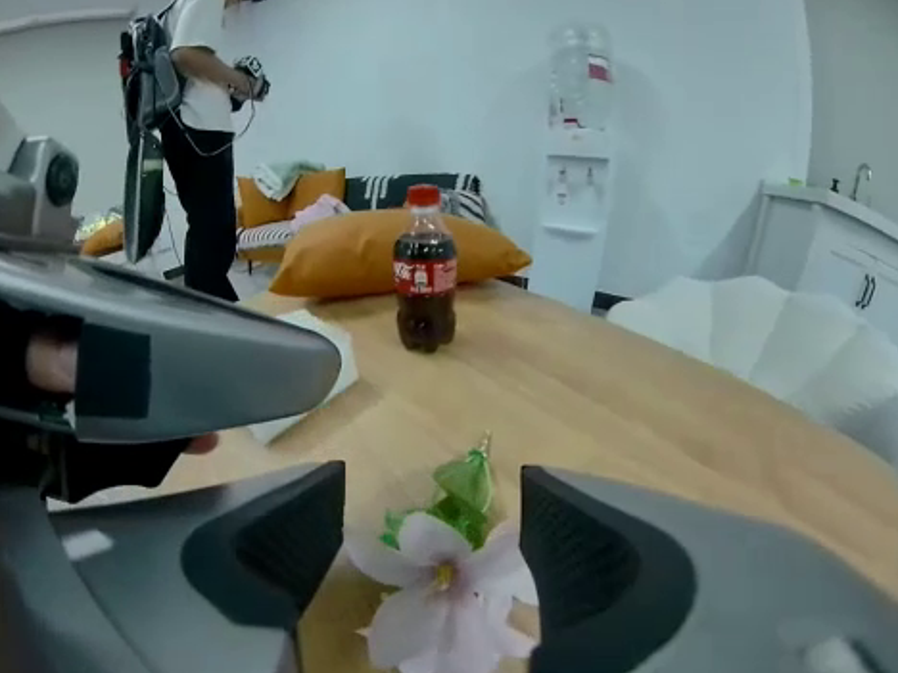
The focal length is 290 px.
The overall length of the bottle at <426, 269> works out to 15.5 centimetres.
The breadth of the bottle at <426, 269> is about 5.4 centimetres.
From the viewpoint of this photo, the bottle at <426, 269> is 24.4 centimetres away.
